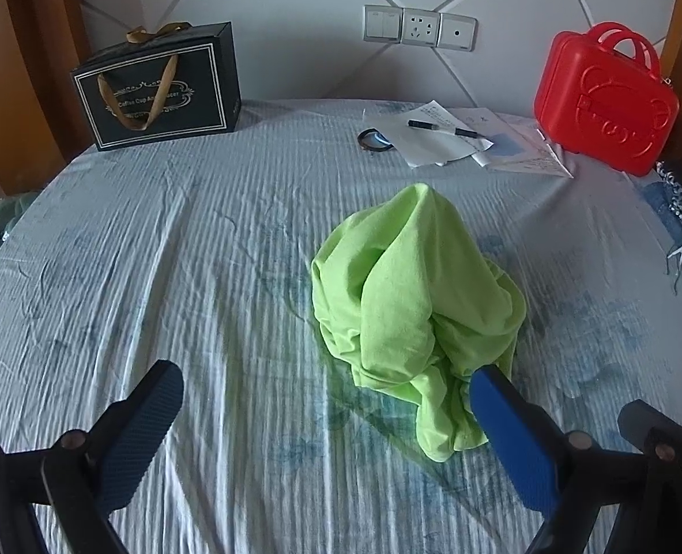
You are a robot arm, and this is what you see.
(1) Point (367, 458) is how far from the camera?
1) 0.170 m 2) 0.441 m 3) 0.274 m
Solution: 3)
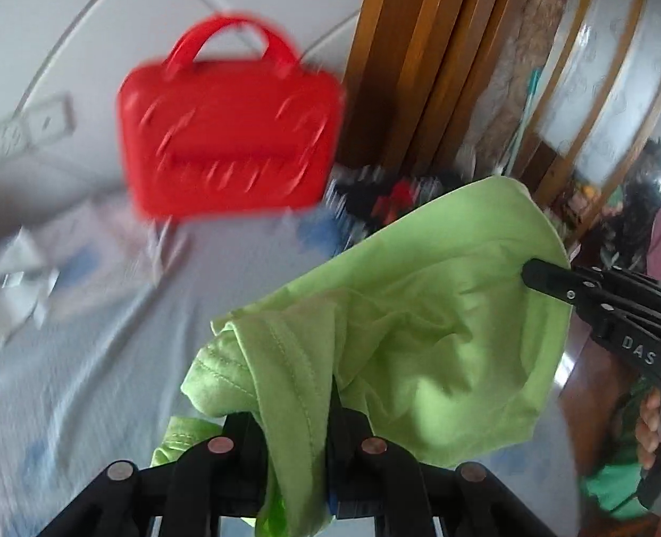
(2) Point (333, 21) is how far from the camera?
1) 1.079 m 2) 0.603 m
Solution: 2)
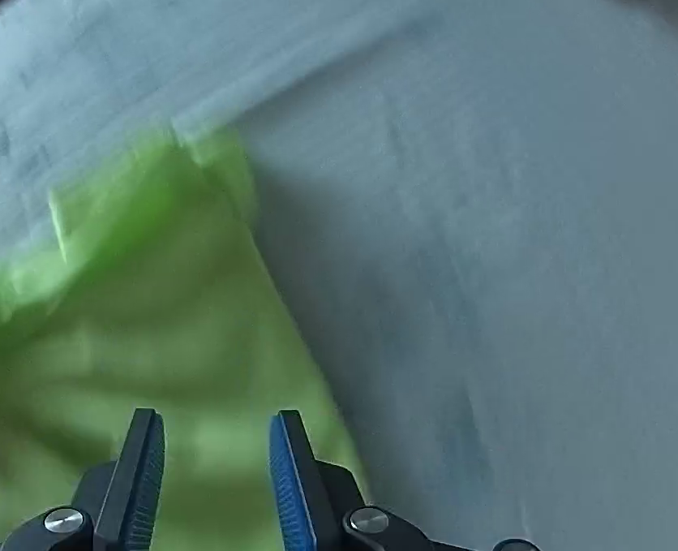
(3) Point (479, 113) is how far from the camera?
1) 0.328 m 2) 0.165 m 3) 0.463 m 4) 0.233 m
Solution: 4)
